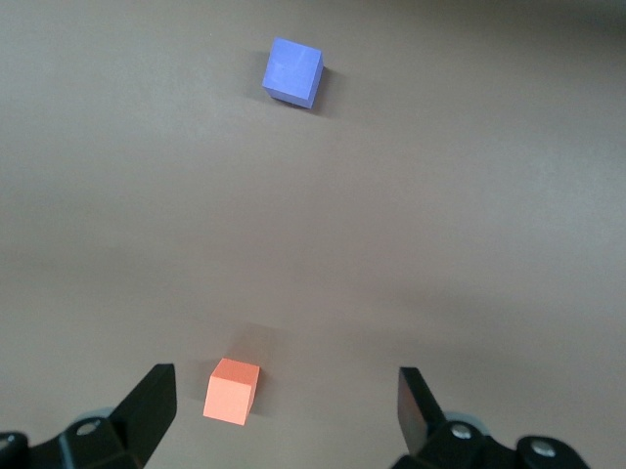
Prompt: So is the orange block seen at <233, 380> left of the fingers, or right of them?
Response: Left.

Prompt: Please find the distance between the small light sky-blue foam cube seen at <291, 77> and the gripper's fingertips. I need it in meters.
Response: Around 0.390 meters.

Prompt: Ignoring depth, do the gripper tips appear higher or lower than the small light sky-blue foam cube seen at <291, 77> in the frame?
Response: Lower.

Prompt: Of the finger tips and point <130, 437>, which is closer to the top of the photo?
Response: The finger tips.

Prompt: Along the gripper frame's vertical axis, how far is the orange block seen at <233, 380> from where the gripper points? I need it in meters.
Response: Down by 0.187 meters.

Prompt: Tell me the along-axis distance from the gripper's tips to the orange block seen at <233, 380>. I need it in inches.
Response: Around 13.8 inches.

